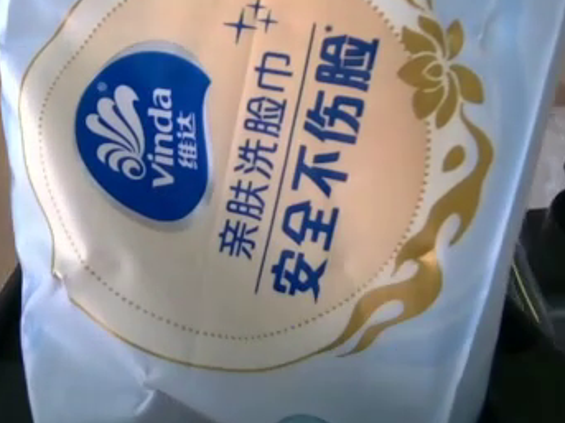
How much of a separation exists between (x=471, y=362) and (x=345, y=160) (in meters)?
0.03

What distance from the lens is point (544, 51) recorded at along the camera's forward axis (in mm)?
69

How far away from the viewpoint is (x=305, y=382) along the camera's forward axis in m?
0.07

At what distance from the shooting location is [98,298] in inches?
2.69

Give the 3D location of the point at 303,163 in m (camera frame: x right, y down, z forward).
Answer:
(0.002, -0.006, 0.069)

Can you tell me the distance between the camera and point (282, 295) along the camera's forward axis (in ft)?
0.23

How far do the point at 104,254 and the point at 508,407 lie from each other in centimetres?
5.8

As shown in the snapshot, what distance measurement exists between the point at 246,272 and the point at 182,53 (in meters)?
0.03

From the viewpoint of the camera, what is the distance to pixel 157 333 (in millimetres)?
69

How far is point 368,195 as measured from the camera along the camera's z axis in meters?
0.07

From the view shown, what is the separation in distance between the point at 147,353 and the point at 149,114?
0.03 metres

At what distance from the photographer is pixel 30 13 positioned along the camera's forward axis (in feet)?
0.22

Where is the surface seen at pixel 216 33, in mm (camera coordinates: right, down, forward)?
(-8, -22, 66)

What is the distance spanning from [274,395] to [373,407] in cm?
1.3

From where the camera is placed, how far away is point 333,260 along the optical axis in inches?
2.76

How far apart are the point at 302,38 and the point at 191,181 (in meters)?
0.02

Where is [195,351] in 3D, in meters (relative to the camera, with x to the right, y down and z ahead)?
(-0.012, 0.018, 0.070)

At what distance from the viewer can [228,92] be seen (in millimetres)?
67
